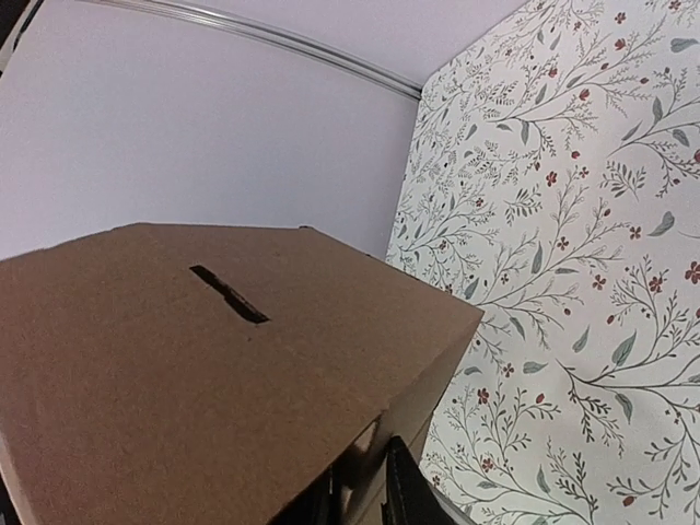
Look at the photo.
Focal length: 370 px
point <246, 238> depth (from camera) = 0.14 metres
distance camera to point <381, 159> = 0.78 metres
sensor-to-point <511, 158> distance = 0.43 metres
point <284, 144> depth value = 0.71 metres
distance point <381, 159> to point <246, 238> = 0.68 metres
